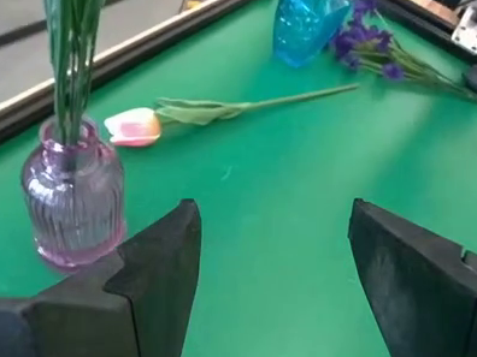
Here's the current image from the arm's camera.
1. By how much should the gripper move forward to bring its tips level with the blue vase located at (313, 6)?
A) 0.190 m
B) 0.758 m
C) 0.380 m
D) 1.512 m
C
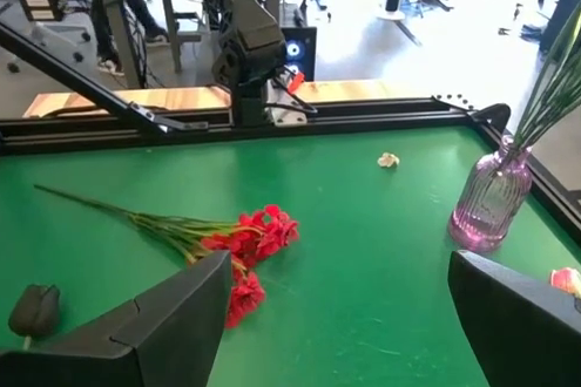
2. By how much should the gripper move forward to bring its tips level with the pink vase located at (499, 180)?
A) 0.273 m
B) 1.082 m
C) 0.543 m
A
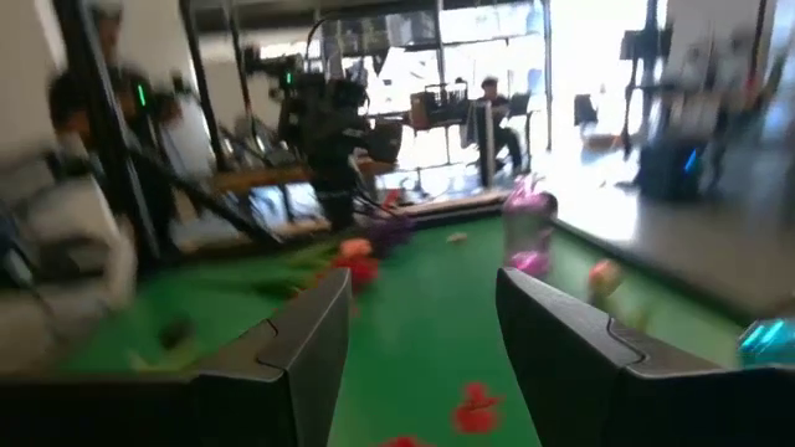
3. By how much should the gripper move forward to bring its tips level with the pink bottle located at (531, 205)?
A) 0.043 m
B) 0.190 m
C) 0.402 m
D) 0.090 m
C
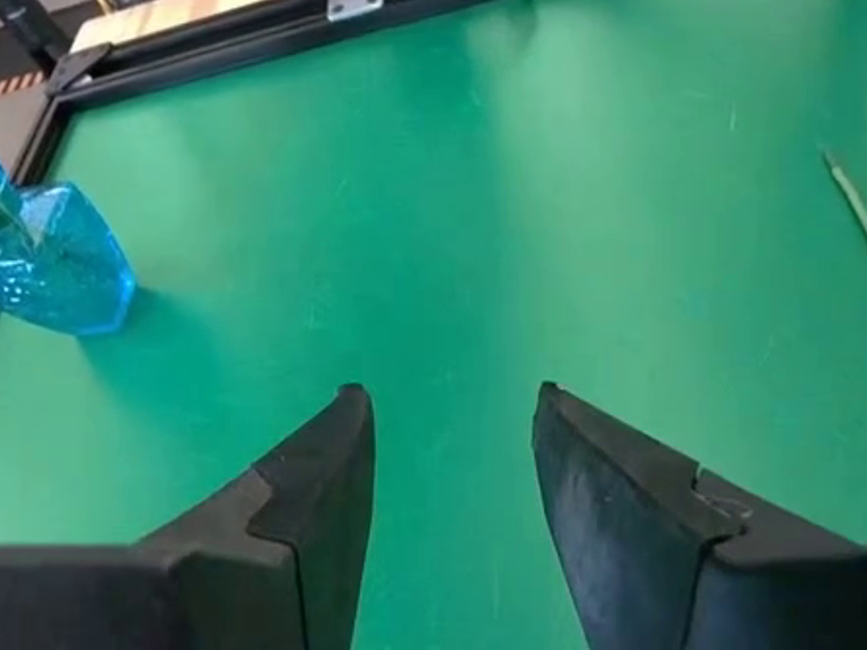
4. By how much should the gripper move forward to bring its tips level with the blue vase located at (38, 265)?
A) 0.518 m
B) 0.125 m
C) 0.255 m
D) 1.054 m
C
